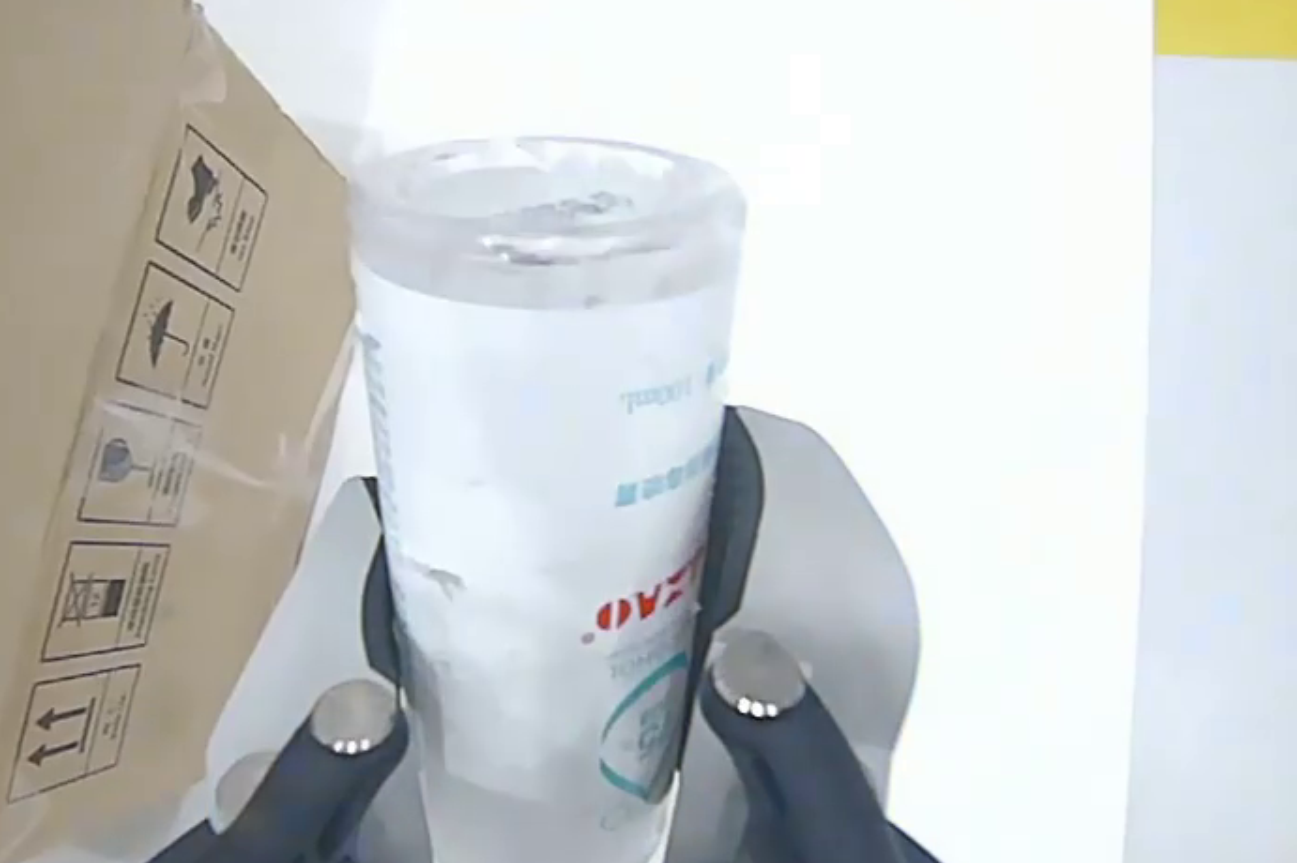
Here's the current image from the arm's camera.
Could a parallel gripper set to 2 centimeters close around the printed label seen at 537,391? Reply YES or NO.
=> NO.
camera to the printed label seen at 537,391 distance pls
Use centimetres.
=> 8.3
